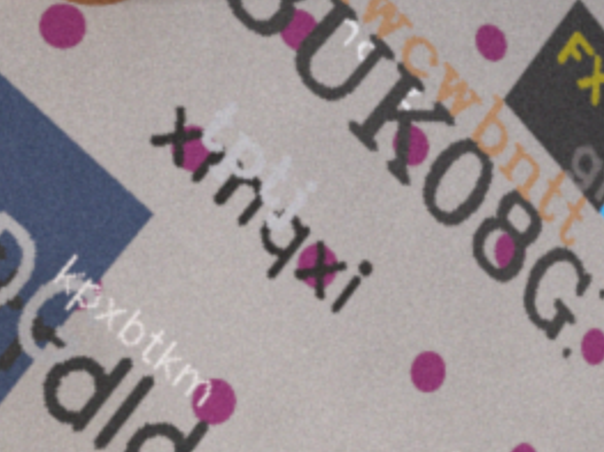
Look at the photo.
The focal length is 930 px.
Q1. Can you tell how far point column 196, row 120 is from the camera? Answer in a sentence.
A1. The distance from the camera to point column 196, row 120 comes out to 21.0 cm.

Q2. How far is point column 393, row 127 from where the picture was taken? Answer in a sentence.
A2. From the viewpoint of this photo, point column 393, row 127 is 23.2 cm away.

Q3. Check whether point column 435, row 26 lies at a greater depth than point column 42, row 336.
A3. Yes

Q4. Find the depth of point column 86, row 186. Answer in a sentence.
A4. Point column 86, row 186 has a depth from the camera of 19.8 cm.

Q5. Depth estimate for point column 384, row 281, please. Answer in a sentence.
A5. Point column 384, row 281 appears at a camera distance of 22.8 cm.

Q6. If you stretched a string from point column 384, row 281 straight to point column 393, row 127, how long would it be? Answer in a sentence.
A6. From point column 384, row 281 to point column 393, row 127 it is 3.9 cm.

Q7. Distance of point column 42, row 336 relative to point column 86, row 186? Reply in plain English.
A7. Straight-line distance, point column 86, row 186 to point column 42, row 336: 3.4 cm.

